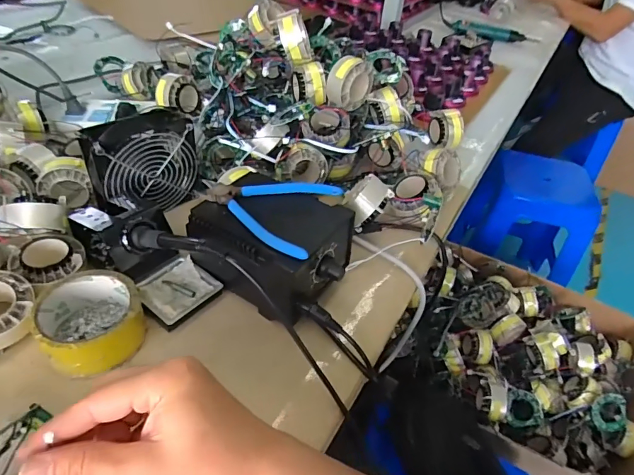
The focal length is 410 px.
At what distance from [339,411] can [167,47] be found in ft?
2.446

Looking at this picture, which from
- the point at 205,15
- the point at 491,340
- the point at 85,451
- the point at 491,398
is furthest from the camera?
the point at 205,15

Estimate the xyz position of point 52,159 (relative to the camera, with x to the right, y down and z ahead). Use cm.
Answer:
(-32.5, -9.6, 50.9)

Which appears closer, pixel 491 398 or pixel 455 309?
pixel 491 398

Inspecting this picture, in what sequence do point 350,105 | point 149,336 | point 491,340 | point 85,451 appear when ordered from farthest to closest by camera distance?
point 491,340 → point 350,105 → point 149,336 → point 85,451

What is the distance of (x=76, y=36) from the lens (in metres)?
0.951

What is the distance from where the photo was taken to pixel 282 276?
0.382 meters

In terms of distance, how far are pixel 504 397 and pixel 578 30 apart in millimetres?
1525

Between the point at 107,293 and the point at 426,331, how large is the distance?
0.632 meters

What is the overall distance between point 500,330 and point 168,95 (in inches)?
28.81

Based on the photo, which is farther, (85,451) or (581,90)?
(581,90)

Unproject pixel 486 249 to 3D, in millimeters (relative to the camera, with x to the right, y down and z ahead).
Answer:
(554, 40, 1354)

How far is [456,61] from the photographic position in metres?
1.029

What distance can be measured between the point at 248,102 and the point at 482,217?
994 mm

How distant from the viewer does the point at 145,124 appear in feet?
1.618

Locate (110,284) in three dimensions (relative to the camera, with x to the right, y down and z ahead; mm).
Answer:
(-203, 46, 407)

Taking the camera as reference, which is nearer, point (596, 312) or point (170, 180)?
point (170, 180)

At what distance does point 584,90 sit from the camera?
162.2cm

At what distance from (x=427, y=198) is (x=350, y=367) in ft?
0.695

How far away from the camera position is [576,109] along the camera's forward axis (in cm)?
166.9

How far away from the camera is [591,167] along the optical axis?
1.739 meters

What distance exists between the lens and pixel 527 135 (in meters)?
1.888

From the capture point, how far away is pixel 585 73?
1.605 metres
